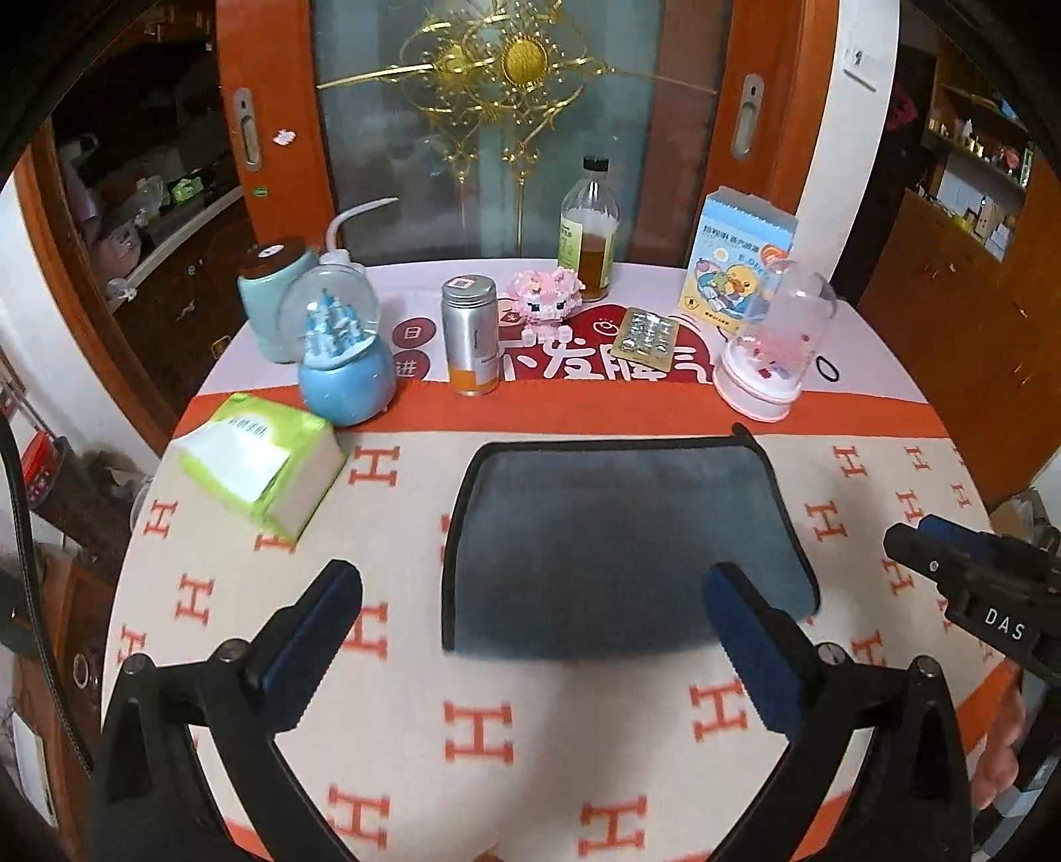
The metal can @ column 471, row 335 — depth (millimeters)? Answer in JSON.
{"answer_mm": 356}
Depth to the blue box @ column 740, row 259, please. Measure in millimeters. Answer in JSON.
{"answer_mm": 429}
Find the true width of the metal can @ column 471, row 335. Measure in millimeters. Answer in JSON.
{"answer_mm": 50}
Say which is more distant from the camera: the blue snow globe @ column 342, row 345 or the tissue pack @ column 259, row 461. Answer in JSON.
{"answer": "blue snow globe"}
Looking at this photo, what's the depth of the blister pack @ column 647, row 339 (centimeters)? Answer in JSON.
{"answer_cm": 47.5}
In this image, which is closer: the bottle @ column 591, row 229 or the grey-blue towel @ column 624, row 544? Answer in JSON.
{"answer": "grey-blue towel"}
